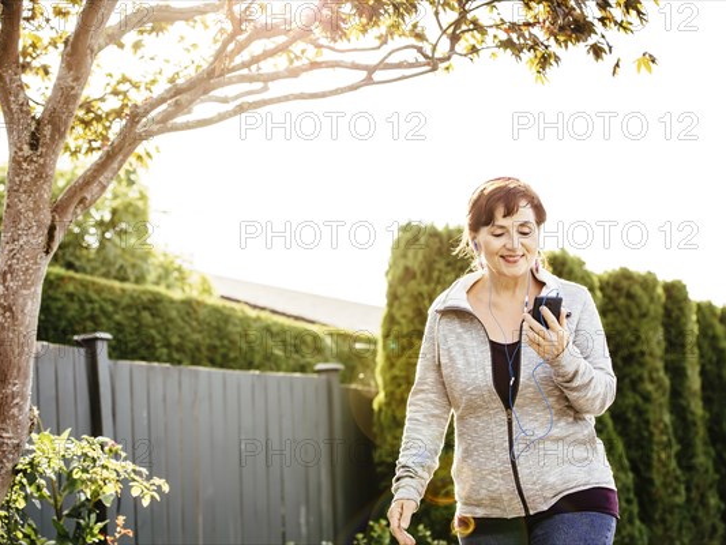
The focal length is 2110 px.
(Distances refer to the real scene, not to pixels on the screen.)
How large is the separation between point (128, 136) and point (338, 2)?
1364mm

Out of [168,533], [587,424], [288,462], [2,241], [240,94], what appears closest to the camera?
[587,424]

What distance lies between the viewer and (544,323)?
6283 mm

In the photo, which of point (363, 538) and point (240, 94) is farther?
point (363, 538)

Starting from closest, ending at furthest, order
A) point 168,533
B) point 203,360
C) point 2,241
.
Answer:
point 2,241 → point 168,533 → point 203,360

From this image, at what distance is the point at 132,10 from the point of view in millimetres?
10834

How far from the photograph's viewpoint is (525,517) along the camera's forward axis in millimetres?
6349

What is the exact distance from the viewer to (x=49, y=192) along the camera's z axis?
8.93 m

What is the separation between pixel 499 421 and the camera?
652cm

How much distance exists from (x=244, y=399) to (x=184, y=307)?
398 centimetres

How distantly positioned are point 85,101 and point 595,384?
6586mm

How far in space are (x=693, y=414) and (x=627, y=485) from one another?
381 cm

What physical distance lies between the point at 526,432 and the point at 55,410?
5.69 metres

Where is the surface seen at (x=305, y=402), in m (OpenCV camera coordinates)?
(-0.44, 1.01, 16.33)

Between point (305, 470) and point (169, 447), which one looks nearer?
point (169, 447)

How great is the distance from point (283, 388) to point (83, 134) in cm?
404

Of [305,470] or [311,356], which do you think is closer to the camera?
[305,470]

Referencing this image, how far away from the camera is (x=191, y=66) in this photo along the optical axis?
13.0m

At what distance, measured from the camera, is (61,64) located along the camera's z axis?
30.1ft

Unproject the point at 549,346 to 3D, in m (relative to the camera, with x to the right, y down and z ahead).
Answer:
(0.53, 0.21, 6.03)

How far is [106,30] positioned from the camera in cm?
1013

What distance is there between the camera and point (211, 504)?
14.1 m

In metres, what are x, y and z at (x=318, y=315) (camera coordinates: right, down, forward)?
(-1.10, 1.05, 51.60)
